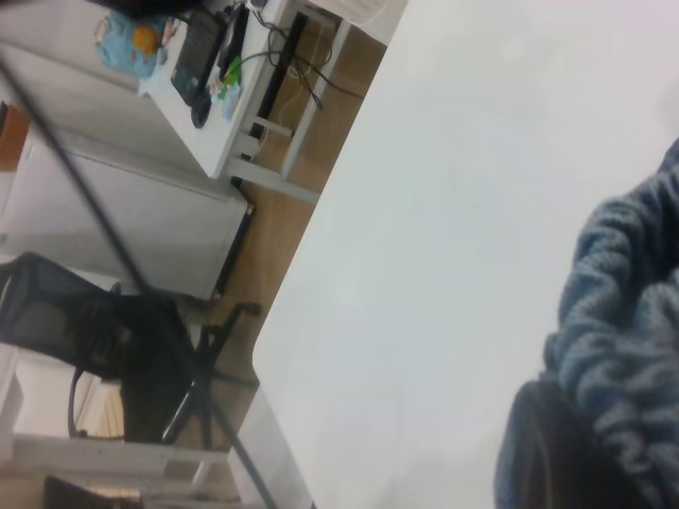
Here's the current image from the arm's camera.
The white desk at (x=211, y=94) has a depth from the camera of 1.8 metres.
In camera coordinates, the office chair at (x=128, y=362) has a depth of 2.8 metres.
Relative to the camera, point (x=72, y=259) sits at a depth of 3.0 metres.
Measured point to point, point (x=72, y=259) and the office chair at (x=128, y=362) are 0.6 metres apart.
